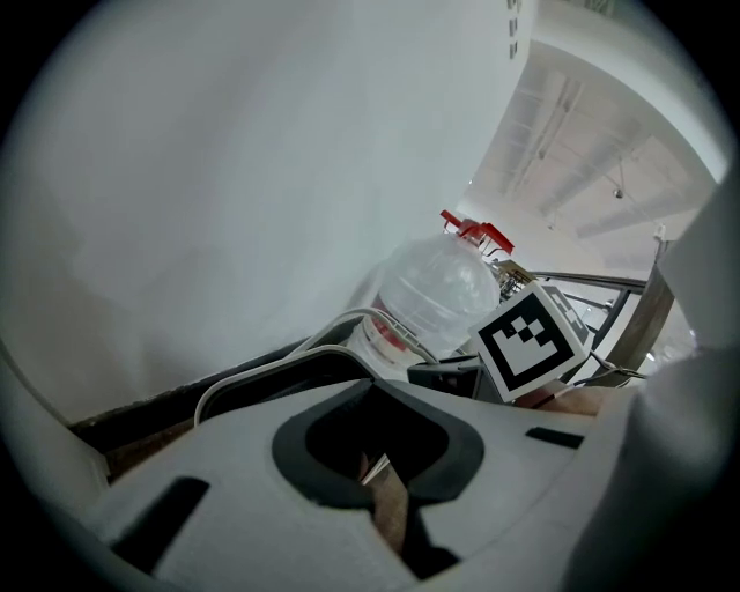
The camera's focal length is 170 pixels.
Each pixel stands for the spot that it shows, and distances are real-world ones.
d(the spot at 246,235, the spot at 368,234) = 25 centimetres.
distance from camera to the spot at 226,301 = 19 centimetres.
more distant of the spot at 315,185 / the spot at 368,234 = The spot at 368,234.
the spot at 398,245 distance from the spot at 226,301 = 45 centimetres.
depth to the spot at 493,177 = 370 centimetres.
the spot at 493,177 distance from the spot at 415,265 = 568 centimetres.
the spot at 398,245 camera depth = 51 centimetres.
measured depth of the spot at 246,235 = 17 centimetres.
